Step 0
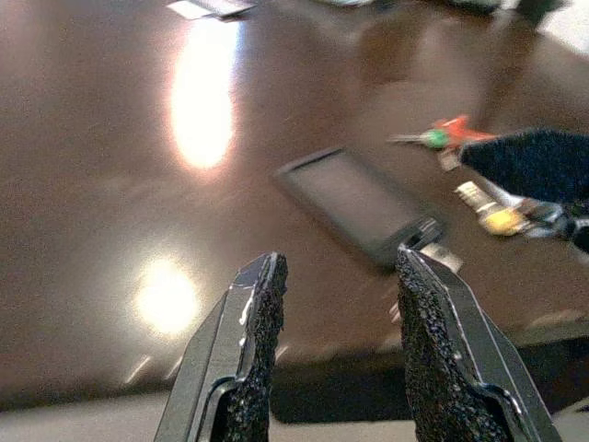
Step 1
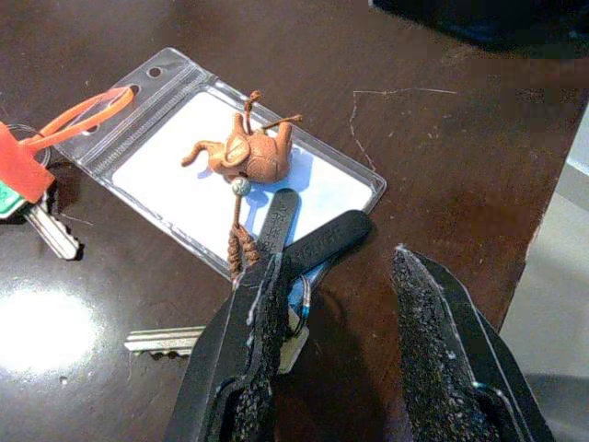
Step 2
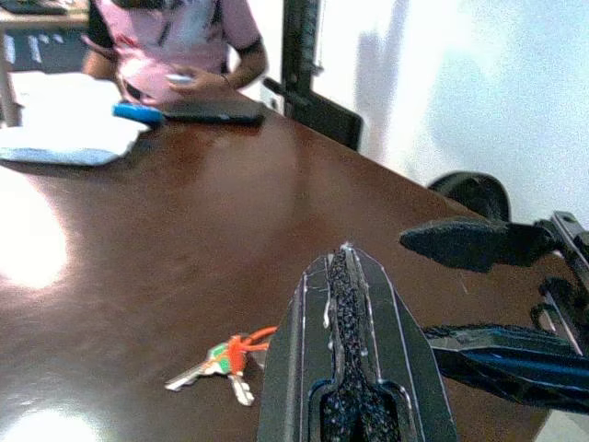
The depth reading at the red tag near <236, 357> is 25.1 centimeters.
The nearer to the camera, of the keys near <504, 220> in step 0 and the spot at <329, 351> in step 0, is the spot at <329, 351> in step 0.
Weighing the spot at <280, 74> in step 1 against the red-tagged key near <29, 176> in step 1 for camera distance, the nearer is the red-tagged key near <29, 176> in step 1.
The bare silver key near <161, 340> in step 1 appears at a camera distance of 11.1 centimeters.
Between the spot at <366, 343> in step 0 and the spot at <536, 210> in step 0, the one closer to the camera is the spot at <366, 343> in step 0.
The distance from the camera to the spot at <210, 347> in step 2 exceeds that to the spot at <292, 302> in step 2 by 17.0 centimeters.
